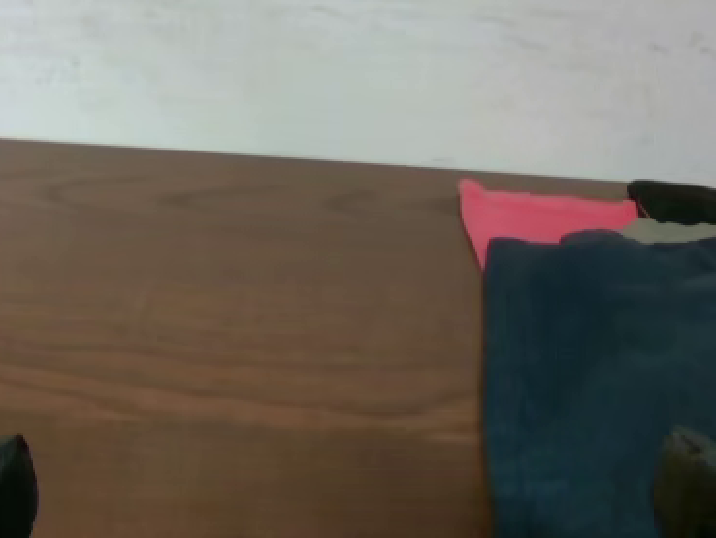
What depth would a depth sensor at the camera report for pixel (396,249)?
approx. 19 inches
Of pixel (235,247) and pixel (59,329), which lies nearer to the camera?
pixel (59,329)
Find the depth of pixel (165,302).
approx. 16 inches
Going by depth from the camera, is pixel (57,2) the nearer one relative to pixel (416,529)?
nope
